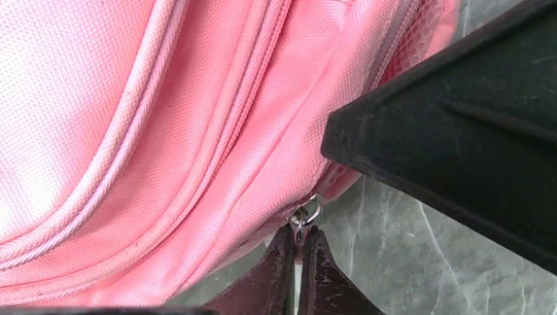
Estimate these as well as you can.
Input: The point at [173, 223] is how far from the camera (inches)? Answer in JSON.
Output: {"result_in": 6.1}
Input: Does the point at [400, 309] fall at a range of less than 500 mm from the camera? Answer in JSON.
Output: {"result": true}
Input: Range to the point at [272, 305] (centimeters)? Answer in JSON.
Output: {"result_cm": 7.9}
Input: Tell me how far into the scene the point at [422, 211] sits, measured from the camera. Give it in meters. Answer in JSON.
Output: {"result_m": 0.223}
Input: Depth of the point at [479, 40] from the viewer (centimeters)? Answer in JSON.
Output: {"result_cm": 8.9}
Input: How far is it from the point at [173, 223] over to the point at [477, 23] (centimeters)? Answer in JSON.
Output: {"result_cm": 18.4}
